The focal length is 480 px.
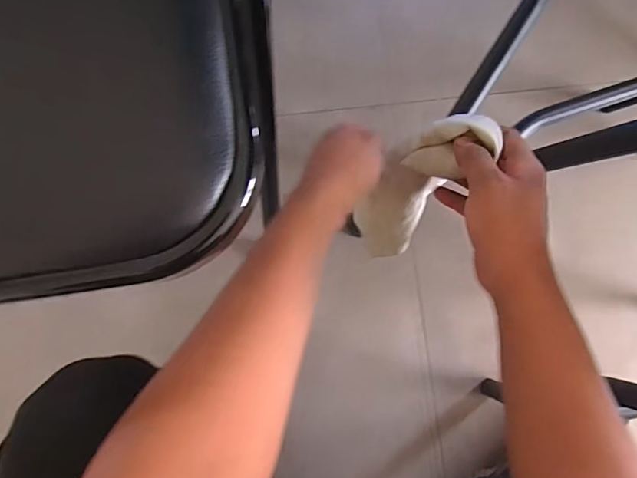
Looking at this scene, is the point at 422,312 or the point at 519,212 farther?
the point at 422,312

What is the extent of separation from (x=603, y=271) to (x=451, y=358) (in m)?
0.275

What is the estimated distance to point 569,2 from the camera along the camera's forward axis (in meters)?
0.745

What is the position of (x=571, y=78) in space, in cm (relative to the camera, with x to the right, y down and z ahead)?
(40.9, -26.0, 78.1)

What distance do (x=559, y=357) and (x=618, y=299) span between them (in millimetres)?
495

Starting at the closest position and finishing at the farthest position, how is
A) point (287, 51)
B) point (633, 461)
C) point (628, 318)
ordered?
point (633, 461) < point (287, 51) < point (628, 318)

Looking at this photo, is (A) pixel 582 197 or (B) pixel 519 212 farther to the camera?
(A) pixel 582 197

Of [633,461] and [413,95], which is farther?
[413,95]

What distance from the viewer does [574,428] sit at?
0.314m

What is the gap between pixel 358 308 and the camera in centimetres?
69.5

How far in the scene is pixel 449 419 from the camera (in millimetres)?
693

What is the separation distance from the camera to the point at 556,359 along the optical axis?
0.324m

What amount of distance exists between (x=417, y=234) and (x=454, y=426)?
10.97 inches

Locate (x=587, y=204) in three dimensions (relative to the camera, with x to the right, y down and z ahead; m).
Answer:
(0.414, -0.054, 0.747)

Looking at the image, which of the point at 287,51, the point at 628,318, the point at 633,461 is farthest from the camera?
the point at 628,318

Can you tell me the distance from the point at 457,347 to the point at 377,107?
0.361m

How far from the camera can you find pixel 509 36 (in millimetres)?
472

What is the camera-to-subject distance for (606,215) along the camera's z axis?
0.734m

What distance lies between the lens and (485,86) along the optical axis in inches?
18.57

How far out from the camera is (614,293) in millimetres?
727

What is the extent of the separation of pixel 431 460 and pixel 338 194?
502 mm

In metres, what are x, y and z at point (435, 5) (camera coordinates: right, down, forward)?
(0.172, -0.343, 0.707)

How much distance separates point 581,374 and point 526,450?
6.5 centimetres
